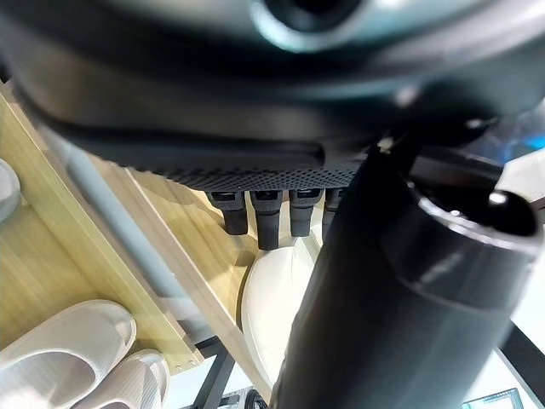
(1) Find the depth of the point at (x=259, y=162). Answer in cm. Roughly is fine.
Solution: 6
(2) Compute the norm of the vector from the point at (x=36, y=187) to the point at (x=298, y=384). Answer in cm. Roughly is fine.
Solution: 47
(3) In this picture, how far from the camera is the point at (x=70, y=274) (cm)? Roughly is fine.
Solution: 40
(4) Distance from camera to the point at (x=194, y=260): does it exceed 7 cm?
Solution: Yes.
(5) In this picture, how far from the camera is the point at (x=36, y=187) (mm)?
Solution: 367
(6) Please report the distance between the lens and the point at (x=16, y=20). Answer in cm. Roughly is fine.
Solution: 4
